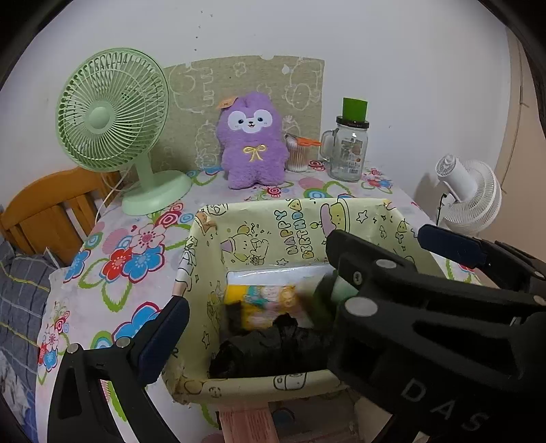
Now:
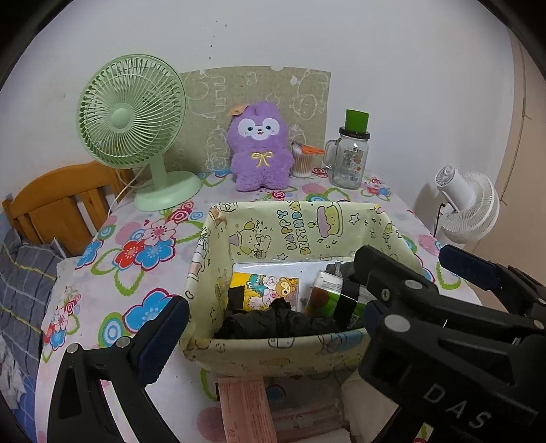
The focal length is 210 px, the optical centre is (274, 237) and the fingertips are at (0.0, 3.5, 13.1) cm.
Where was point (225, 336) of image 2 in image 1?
[223, 364]
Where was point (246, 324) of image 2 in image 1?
[246, 347]
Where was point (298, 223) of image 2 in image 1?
[299, 224]
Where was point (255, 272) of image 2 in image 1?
[252, 283]
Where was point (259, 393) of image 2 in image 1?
[265, 422]
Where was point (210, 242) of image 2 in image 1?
[197, 254]
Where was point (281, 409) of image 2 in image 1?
[290, 435]
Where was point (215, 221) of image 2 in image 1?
[203, 227]
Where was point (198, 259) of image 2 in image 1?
[182, 278]
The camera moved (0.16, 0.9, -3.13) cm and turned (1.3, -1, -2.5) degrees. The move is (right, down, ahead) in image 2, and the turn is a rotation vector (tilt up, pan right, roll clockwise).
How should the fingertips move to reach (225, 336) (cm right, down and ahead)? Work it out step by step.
Match in image 1: (223, 364)
Lens distortion: too large to triangulate
Estimated depth ≈ 15.7 cm
Right of the camera ≈ -4.1 cm
Down from the camera ≈ 8.1 cm
Offset = (right, down, depth) - fingertips = (-4.1, 8.1, 15.7) - (0.0, 3.5, 13.1) = (-4.1, 4.6, 2.6) cm
Between the fingers? no
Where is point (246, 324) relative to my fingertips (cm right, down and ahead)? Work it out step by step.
Match in image 1: (246, 347)
Lens distortion: too large to triangulate
Estimated depth ≈ 15.8 cm
Right of the camera ≈ -2.3 cm
Down from the camera ≈ 6.9 cm
Offset = (right, down, depth) - fingertips = (-2.3, 6.9, 15.8) - (0.0, 3.5, 13.1) = (-2.3, 3.4, 2.7) cm
Between the fingers? no
